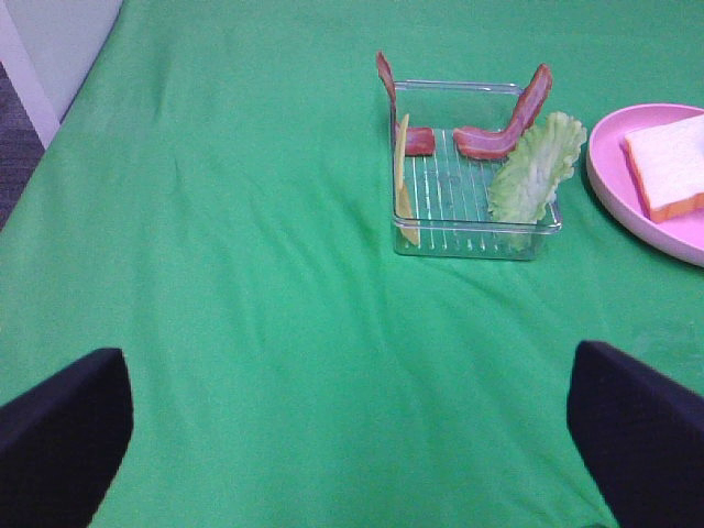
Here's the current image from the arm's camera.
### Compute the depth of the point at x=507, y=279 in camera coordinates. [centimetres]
About 44.8 cm.

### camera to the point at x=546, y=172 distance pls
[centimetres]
About 45.1 cm.

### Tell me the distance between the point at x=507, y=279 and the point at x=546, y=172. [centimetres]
About 9.5 cm.

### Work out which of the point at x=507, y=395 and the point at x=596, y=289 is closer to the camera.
The point at x=507, y=395.

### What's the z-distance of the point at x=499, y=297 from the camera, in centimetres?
About 43.7 cm.

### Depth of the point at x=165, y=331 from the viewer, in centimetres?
About 40.5 cm.

